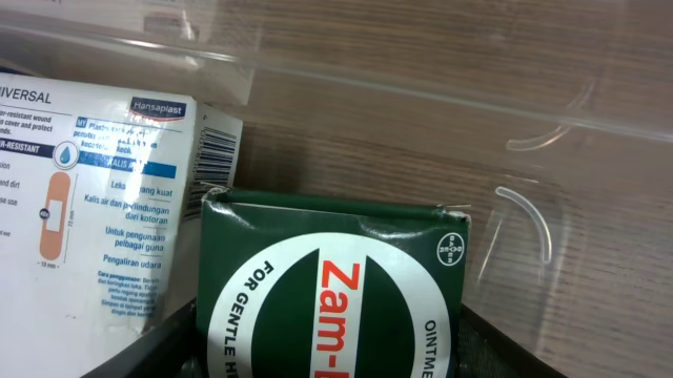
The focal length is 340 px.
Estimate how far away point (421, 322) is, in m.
0.074
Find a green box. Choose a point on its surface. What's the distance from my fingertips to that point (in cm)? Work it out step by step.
Where the fingertips would meet: pixel (332, 313), depth ≈ 9.5 cm
Green box: pixel (332, 273), depth ≈ 7.3 cm
Ahead = object depth − fingertip depth = 7.3 − 9.5 = -2.2 cm
Right of the fingertips ≈ 0.0 cm
Down from the fingertips ≈ -1.7 cm
Straight-line distance = √(ahead² + right² + down²) = √((-2.2)² + 0.0² + (-1.7)²) = 2.8 cm
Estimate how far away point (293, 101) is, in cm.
13.0
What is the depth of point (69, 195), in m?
0.091
